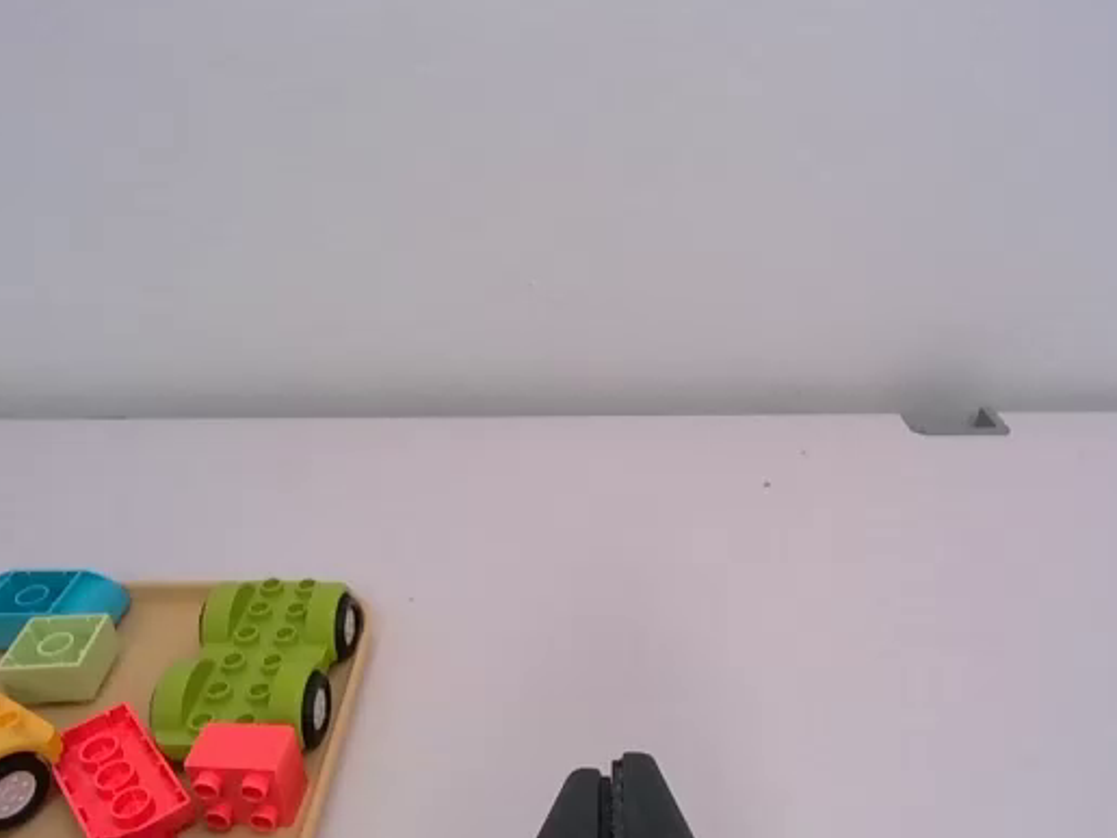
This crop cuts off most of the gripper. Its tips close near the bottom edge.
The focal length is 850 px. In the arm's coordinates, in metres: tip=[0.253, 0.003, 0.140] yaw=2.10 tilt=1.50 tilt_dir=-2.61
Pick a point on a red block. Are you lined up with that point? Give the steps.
Red block: pixel (245, 769)
Where the gripper would land if lowered vertically: below the image
Offset right in the image ≈ -0.123 m
Offset up in the image ≈ 0.134 m
Image right, in the arm's axes = (cos(yaw), sin(yaw)) = (cos(2.10), sin(2.10)) = (-0.505, 0.863)
Image up, in the arm's axes = (-sin(yaw), cos(yaw)) = (-0.863, -0.505)
Move = offset right × image right + offset up × image up = -0.123 × (-0.505, 0.863) + 0.134 × (-0.863, -0.505) = (-0.054, -0.174) m
New position = tip + move = (0.253, 0.003) + (-0.054, -0.174) = (0.199, -0.171) m
Distance to move = √((-0.054)² + (-0.174)²) = 0.182 m
Lined up (within 0.02 m)? 0.182 ≥ 0.02, so no
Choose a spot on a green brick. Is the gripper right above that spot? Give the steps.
Green brick: pixel (57, 661)
Where the gripper would land if lowered vertically: below the image
Offset right in the image ≈ -0.224 m
Offset up in the image ≈ 0.196 m
Image right, in the arm's axes = (cos(yaw), sin(yaw)) = (cos(2.10), sin(2.10)) = (-0.505, 0.863)
Image up, in the arm's axes = (-sin(yaw), cos(yaw)) = (-0.863, -0.505)
Move = offset right × image right + offset up × image up = -0.224 × (-0.505, 0.863) + 0.196 × (-0.863, -0.505) = (-0.056, -0.292) m
New position = tip + move = (0.253, 0.003) + (-0.056, -0.292) = (0.197, -0.289) m
Distance to move = √((-0.056)² + (-0.292)²) = 0.297 m
Lined up (within 0.02 m)? 0.297 ≥ 0.02, so no
